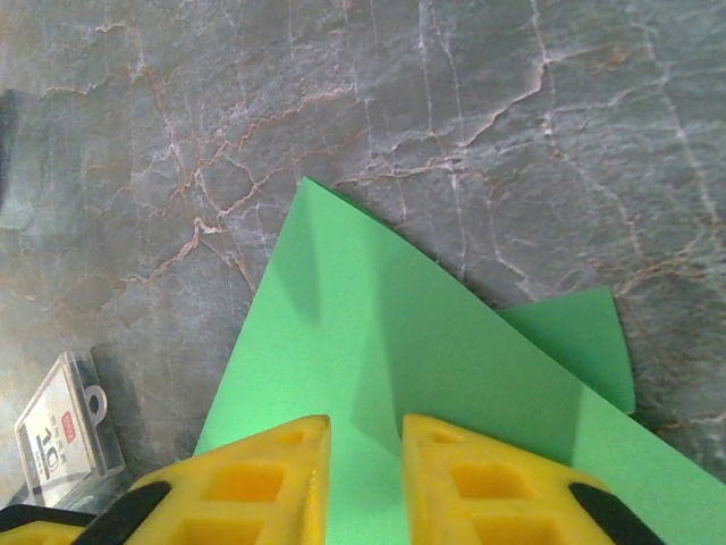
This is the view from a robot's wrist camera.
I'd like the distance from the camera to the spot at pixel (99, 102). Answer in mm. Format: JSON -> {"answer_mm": 176}
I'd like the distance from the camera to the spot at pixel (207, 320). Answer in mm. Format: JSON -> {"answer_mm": 138}
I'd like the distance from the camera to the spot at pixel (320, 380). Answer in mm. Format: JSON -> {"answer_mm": 106}
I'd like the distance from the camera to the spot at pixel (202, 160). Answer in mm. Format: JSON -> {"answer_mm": 135}
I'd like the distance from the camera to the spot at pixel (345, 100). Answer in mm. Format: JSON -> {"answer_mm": 101}
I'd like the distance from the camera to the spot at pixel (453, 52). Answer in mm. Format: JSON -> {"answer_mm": 84}
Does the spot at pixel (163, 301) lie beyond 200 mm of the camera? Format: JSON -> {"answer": false}
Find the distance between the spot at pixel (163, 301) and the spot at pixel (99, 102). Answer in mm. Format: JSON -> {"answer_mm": 89}
